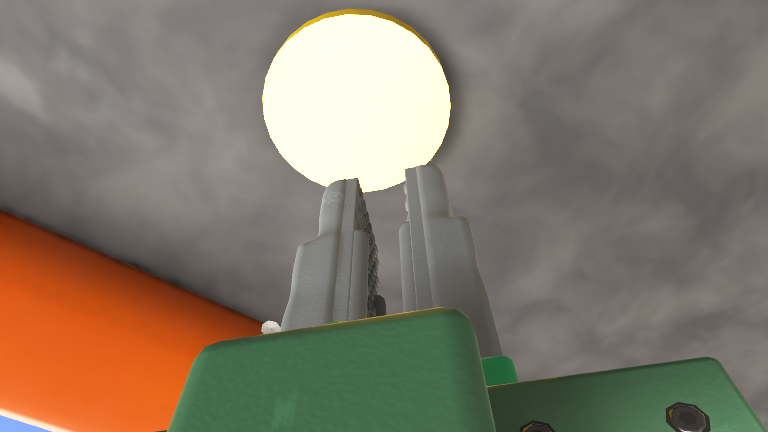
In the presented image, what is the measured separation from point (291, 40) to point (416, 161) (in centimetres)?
6.9

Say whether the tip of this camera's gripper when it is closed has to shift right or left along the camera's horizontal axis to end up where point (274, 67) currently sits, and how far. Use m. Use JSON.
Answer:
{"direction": "left", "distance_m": 0.043}

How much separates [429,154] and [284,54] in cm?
7.0

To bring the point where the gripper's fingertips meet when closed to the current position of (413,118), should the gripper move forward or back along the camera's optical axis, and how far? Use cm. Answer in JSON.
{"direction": "forward", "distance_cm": 4.9}

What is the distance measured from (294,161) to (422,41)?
71 mm

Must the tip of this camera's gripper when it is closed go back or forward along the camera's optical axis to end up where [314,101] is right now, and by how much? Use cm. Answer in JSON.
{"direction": "forward", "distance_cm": 4.5}

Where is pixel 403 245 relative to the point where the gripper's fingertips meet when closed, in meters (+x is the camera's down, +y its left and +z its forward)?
(0.008, -0.003, -0.038)

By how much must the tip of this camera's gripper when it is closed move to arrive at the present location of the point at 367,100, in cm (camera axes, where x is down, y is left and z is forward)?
(-4.4, 0.8, 4.5)

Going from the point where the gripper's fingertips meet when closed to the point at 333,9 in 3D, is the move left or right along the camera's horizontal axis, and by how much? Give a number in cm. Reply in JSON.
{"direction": "left", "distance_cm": 2.1}

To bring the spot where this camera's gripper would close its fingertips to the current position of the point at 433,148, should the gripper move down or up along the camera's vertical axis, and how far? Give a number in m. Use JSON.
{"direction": "up", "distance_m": 0.026}

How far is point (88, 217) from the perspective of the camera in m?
0.243

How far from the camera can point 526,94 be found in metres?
0.211

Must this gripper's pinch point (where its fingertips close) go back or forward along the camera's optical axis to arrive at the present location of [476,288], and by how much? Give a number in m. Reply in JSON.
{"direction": "back", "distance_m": 0.056}

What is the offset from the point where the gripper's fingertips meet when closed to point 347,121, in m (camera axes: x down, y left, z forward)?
(-0.036, 0.017, 0.049)

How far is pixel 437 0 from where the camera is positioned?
191 millimetres

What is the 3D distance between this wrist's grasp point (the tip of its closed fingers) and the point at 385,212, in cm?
8.4

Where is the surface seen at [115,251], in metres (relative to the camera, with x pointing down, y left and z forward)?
(0.017, 0.131, 0.254)

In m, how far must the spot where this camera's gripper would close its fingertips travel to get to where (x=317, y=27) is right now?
0.077

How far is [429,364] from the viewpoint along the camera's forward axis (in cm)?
4.9

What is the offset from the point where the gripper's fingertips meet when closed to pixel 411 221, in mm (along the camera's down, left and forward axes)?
(3, -5, -32)
